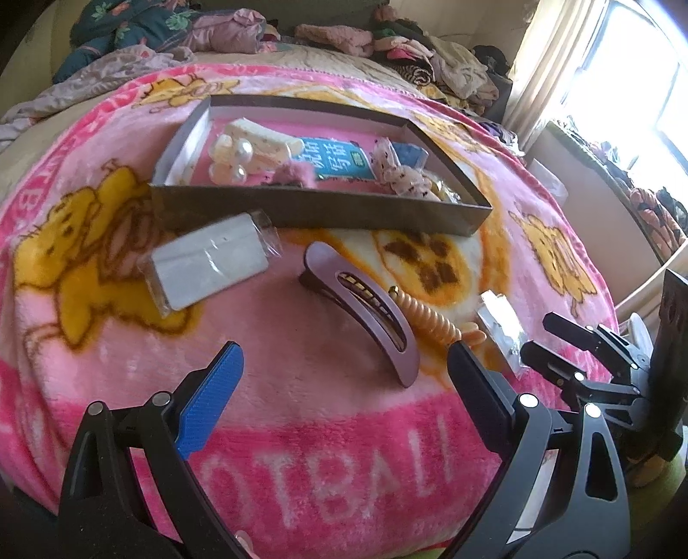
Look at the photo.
<question>I'm wondering how far the point at (x=488, y=77) is from the point at (x=143, y=192). Answer in cm. Answer in a sentence.</question>
<answer>In the real scene, the point at (x=143, y=192) and the point at (x=488, y=77) are separated by 211.3 cm, point to point.</answer>
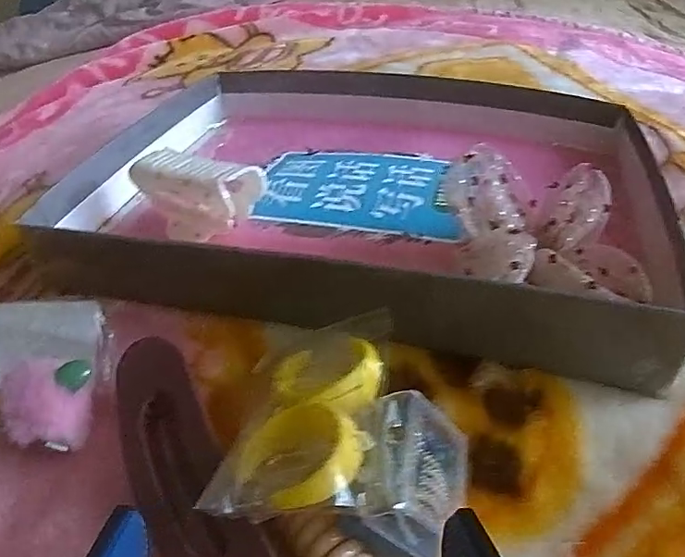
<question>I'm wondering how far the point at (x=124, y=447) is from the point at (x=283, y=364). Answer in cm. Answer in a sentence.</question>
<answer>In the real scene, the point at (x=283, y=364) and the point at (x=124, y=447) are separated by 6.1 cm, point to point.</answer>
